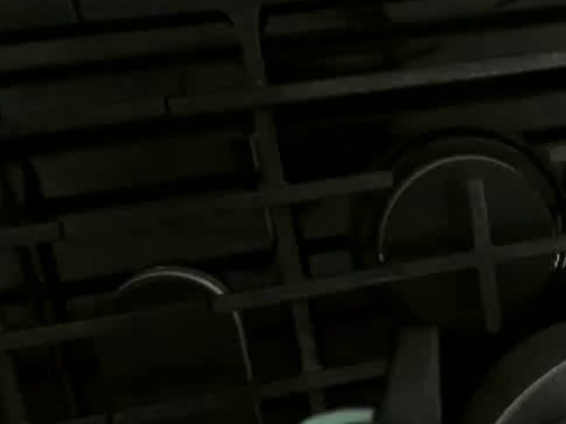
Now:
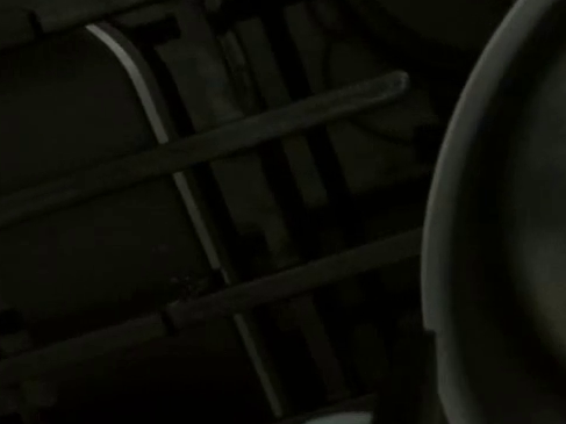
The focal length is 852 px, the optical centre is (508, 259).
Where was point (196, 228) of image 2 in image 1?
[264, 421]
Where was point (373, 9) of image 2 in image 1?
[401, 309]
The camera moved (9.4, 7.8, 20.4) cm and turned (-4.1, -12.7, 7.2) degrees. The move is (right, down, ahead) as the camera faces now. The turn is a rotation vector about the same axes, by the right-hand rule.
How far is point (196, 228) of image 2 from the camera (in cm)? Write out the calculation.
Same point in image 1: (264, 421)
Lens distortion: small
With the camera's turn undone = (264, 421) rotated by (4.1, 12.7, -7.2) degrees = (478, 370)
Disparity in x = 478 − 196 = 282 px
Pixels from centre = 478 − 508 = -30 px
Depth = (focal length × move right − pixels from centre × move ahead) / disparity = (852 × 9.4 − (-30) × 20.4) / 282 = (8008.8 − (-612)) / 282 = 8620.8 / 282 = 30.6 cm
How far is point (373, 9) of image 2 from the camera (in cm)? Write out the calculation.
Same point in image 1: (401, 309)
Lens distortion: small
With the camera's turn undone = (401, 309) rotated by (4.1, 12.7, -7.2) degrees = (594, 249)
Disparity in y = 249 − 9 = 240 px
Pixels from centre = 249 − 259 = -10 px
Depth = (focal length × move down − pixels from centre × move ahead) / disparity = (852 × 7.8 − (-10) × 20.4) / 240 = (6645.6 − (-204)) / 240 = 6849.6 / 240 = 28.5 cm
